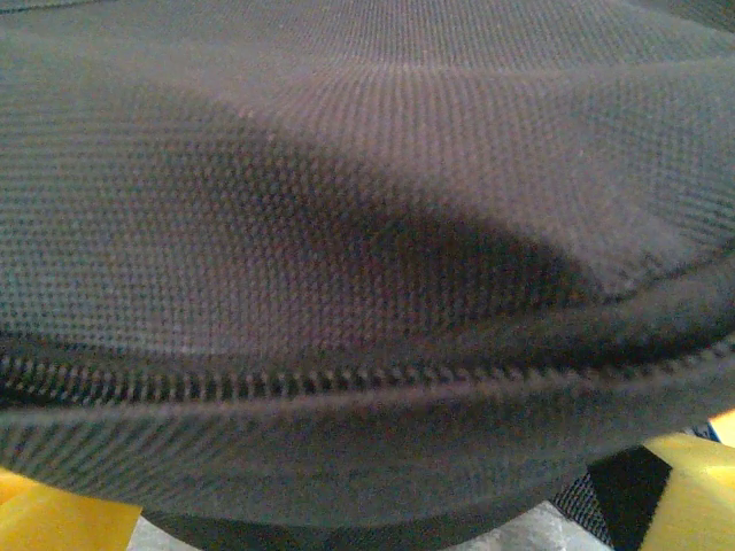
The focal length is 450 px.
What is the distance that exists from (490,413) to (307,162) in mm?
36

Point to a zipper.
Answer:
[346, 380]

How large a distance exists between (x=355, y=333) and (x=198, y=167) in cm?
2.7

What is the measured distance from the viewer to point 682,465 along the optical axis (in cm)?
6.9

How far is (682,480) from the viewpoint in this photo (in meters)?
0.07

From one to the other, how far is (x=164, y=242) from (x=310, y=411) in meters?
0.03

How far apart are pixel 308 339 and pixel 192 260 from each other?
0.66 inches

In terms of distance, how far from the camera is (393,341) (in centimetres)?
5.5

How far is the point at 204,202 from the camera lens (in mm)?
54

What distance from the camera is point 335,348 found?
0.05 metres

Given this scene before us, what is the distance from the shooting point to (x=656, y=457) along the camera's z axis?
0.07 metres

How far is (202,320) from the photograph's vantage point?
0.174 feet

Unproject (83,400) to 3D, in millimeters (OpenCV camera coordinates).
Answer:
(-31, 14, 50)

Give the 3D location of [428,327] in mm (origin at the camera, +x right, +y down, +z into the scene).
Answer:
(8, 6, 55)

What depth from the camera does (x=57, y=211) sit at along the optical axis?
2.07 inches
